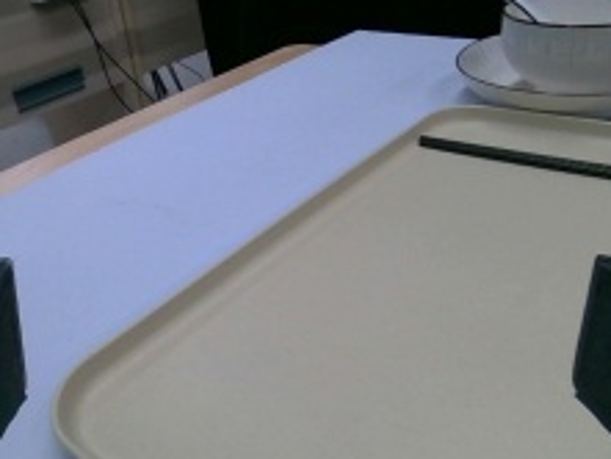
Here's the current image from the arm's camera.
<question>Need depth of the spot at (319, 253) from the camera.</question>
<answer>Around 331 millimeters</answer>
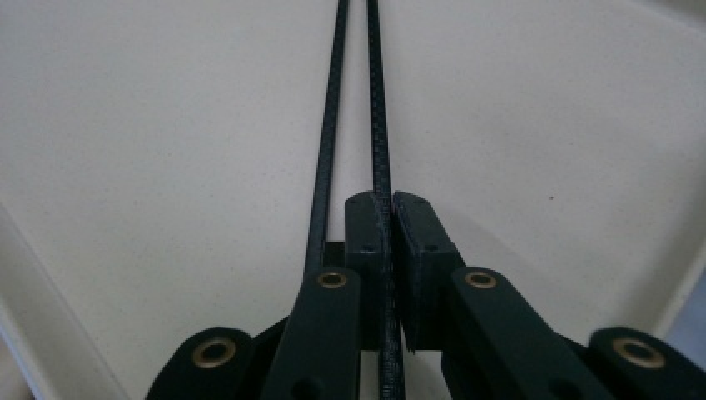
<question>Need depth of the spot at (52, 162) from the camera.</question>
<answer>Around 140 millimeters</answer>
